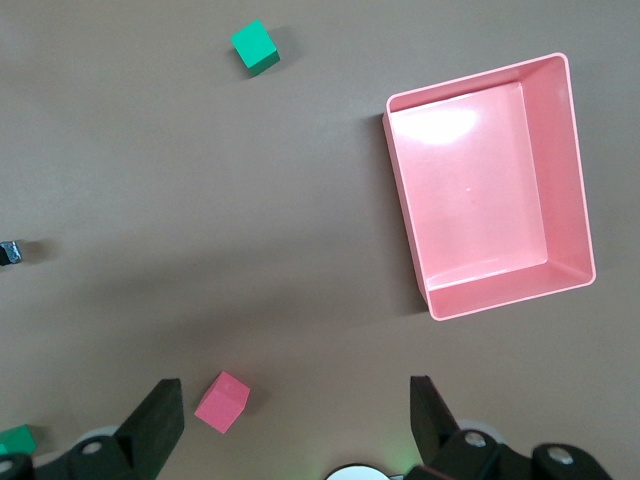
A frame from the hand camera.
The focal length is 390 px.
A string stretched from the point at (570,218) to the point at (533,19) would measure 12 in.
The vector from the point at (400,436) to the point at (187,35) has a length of 30 in.
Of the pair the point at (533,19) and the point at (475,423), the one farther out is the point at (475,423).
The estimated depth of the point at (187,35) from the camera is 23 in.
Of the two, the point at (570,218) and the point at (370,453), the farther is the point at (370,453).
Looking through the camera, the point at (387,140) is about 24 in away.
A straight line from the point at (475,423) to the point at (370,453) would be 8 in long.
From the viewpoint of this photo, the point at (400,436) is 28 in away.
